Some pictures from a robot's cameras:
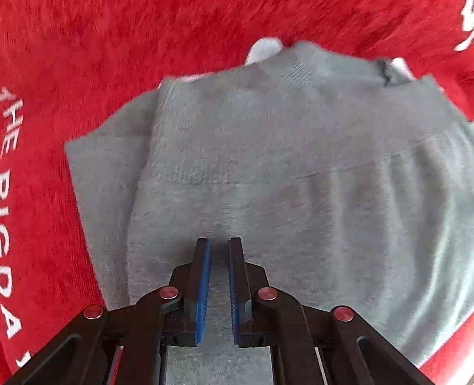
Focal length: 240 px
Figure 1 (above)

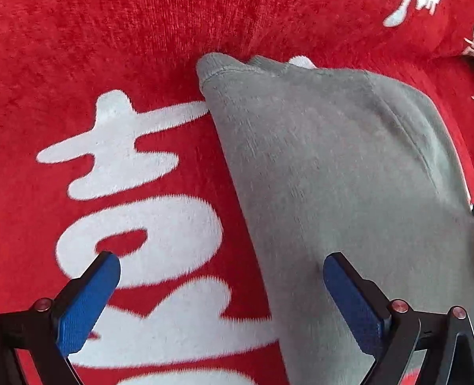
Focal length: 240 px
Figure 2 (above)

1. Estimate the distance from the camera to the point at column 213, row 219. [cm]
The z-distance from the camera to the point at column 213, row 219 is 17.6 cm.
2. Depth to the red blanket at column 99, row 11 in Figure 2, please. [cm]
The distance between the lens and the red blanket at column 99, row 11 in Figure 2 is 10.4 cm.
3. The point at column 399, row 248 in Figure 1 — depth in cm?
From the lens, the point at column 399, row 248 in Figure 1 is about 15.0 cm away.
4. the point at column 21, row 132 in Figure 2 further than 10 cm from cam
yes
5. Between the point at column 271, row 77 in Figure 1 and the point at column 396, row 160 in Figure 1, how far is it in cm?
The point at column 271, row 77 in Figure 1 lies at a distance from the point at column 396, row 160 in Figure 1 of about 12.5 cm.
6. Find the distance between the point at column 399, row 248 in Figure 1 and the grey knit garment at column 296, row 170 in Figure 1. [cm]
The point at column 399, row 248 in Figure 1 and the grey knit garment at column 296, row 170 in Figure 1 are 10.0 cm apart.
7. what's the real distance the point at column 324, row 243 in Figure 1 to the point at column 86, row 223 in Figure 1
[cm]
distance from the point at column 324, row 243 in Figure 1 to the point at column 86, row 223 in Figure 1 is roughly 15.1 cm
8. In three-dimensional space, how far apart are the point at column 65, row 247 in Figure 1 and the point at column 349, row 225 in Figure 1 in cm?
The point at column 65, row 247 in Figure 1 and the point at column 349, row 225 in Figure 1 are 19.2 cm apart.
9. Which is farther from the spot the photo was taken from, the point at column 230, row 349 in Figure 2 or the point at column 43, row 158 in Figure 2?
Between the point at column 230, row 349 in Figure 2 and the point at column 43, row 158 in Figure 2, the object deeper in the scene is the point at column 43, row 158 in Figure 2.
